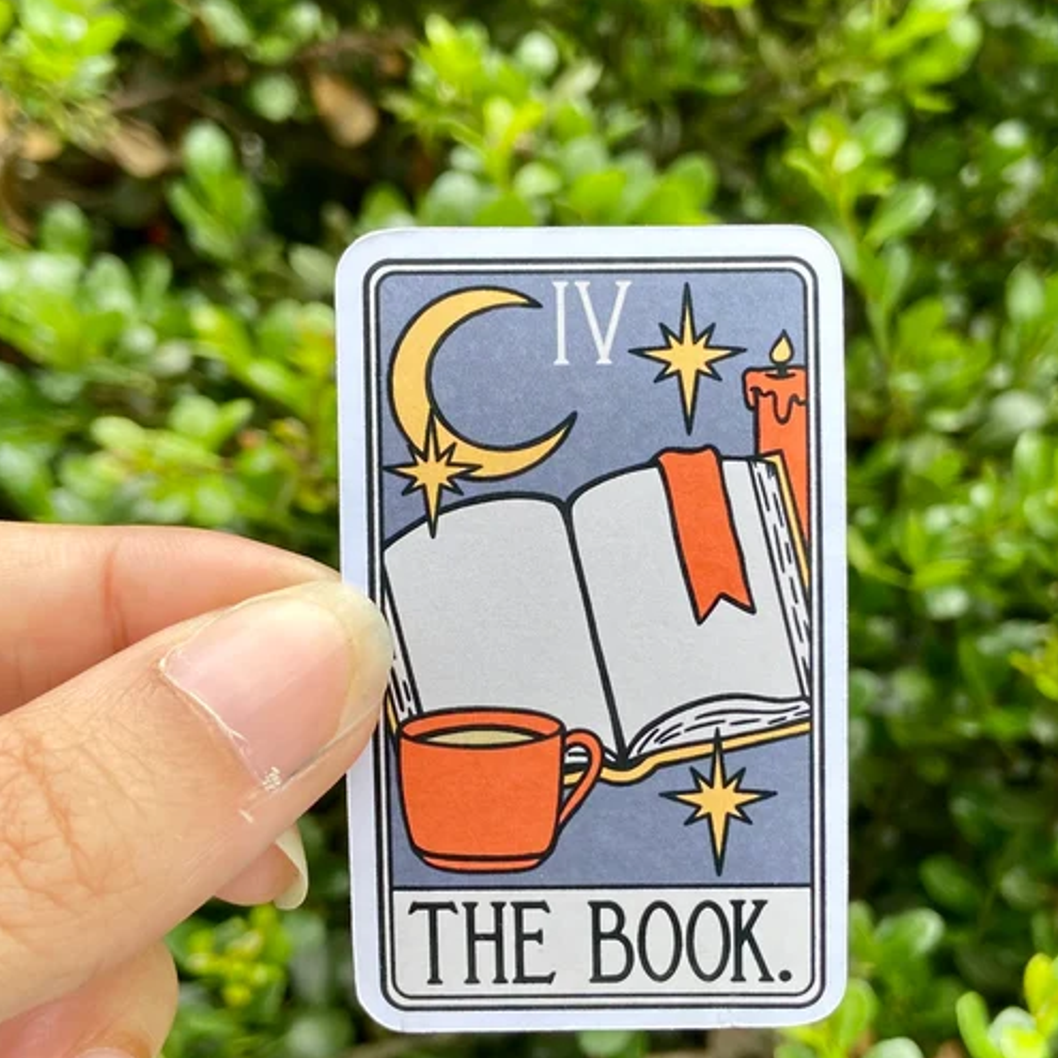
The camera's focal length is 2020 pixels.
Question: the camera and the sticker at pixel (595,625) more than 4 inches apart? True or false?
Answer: True

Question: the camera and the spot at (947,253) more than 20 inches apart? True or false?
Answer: False

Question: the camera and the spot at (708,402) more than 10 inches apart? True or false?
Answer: False

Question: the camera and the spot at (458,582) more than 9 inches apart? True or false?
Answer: False

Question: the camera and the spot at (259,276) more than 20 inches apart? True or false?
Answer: False

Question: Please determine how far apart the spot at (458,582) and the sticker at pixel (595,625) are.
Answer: 1.2 centimetres

